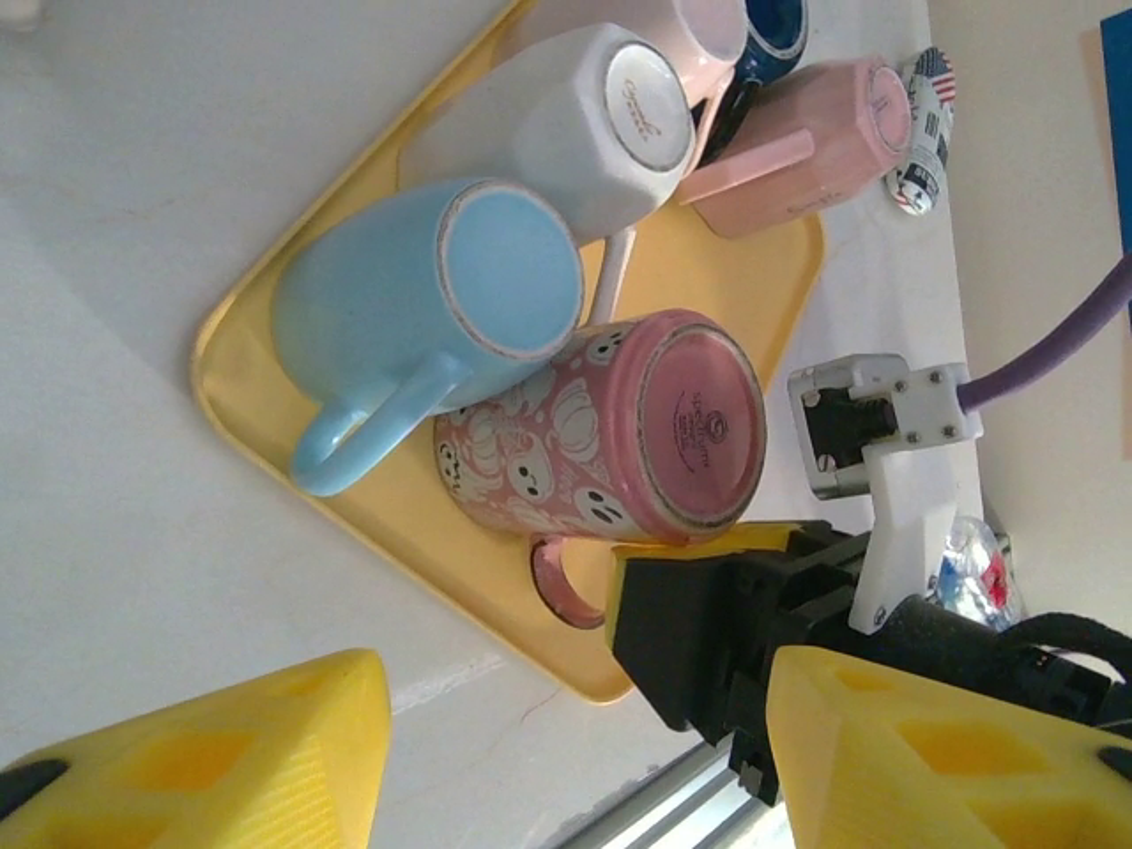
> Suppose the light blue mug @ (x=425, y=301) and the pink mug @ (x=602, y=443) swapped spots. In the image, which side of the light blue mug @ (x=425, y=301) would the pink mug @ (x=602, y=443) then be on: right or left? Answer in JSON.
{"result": "left"}
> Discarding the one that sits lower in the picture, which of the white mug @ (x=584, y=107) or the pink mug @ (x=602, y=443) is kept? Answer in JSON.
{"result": "the white mug"}
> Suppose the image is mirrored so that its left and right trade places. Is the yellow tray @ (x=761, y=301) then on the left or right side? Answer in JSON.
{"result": "left"}
